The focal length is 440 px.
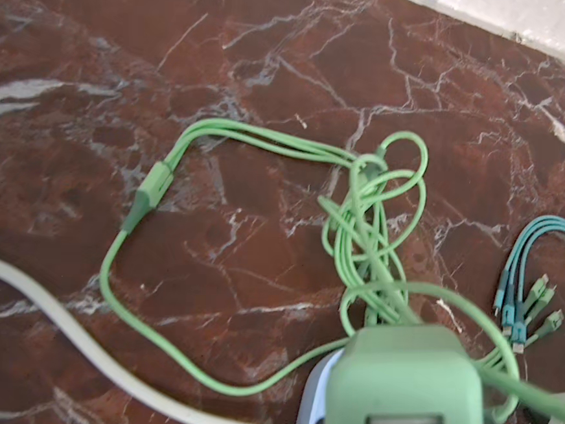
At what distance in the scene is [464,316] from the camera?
0.296m

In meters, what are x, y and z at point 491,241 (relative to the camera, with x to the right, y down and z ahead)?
(0.168, 0.023, 0.325)

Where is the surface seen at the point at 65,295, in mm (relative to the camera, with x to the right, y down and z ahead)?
(-101, 38, 257)

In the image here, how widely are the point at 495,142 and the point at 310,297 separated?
0.222 m

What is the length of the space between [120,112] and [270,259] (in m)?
0.121

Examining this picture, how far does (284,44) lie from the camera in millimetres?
347

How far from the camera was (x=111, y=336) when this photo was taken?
0.833 ft

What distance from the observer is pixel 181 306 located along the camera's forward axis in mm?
265

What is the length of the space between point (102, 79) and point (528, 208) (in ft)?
1.082

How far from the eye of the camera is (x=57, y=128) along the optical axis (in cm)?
28.7

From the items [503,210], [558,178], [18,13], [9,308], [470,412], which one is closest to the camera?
[470,412]

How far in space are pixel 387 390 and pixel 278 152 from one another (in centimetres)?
24.8

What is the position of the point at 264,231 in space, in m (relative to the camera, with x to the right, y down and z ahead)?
(-0.008, 0.011, 0.290)

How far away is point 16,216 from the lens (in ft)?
0.873

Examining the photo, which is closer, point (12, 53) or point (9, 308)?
point (9, 308)

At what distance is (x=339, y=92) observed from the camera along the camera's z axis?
1.123 feet

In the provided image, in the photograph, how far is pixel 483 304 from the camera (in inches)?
11.92

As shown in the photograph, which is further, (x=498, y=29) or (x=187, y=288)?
(x=498, y=29)

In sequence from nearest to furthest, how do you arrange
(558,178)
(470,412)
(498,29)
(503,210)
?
1. (470,412)
2. (503,210)
3. (558,178)
4. (498,29)

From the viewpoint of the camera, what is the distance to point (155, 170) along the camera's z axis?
0.275 m

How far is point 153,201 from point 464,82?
28.4cm

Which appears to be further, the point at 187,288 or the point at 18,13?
the point at 18,13

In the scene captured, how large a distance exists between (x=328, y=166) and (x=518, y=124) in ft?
0.687
